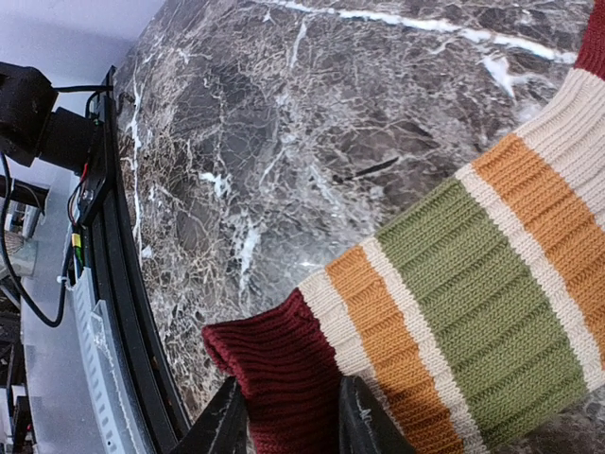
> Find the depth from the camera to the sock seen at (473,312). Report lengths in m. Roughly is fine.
0.08 m.
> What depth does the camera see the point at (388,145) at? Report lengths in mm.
110 mm.
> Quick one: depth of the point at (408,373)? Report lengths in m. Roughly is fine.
0.08 m.
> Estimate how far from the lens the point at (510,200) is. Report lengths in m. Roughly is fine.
0.08 m.
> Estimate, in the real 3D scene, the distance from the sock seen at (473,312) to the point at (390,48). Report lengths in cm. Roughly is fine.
11 cm.
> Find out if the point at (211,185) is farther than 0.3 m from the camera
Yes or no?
No.
